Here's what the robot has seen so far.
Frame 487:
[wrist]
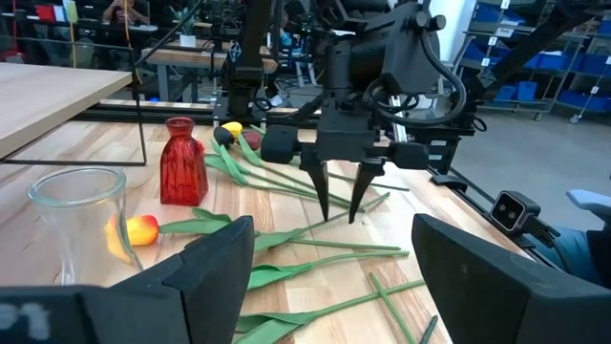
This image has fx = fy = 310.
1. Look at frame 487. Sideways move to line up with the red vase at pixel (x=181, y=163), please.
Around 6.9 in left.
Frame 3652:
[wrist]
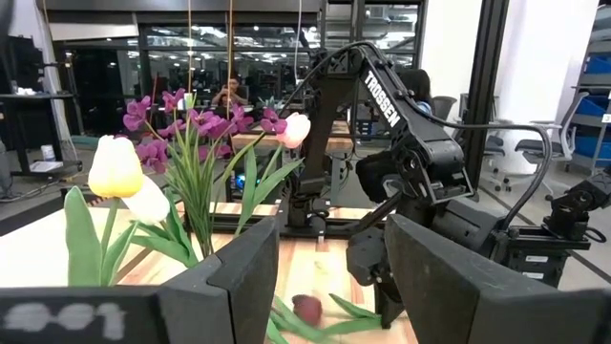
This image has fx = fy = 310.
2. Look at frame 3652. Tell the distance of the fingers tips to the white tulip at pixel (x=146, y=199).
Around 9.8 in to the white tulip at pixel (x=146, y=199).
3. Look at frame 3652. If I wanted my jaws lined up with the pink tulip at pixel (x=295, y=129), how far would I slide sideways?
Looks like 1.1 in left.
